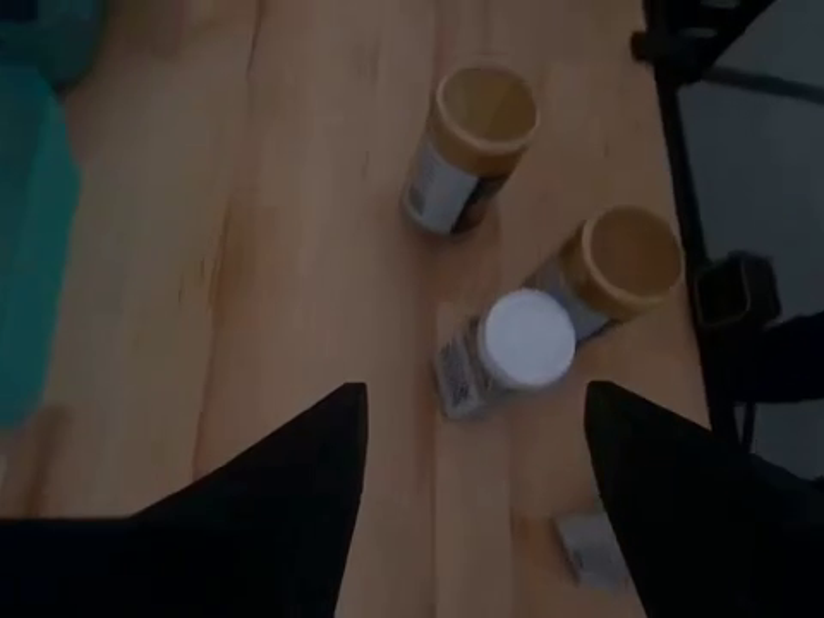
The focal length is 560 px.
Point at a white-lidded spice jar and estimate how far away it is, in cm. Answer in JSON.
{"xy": [507, 354], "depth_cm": 25.4}
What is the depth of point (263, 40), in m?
0.412
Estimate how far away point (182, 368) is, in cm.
32.2
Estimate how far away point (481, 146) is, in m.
0.282
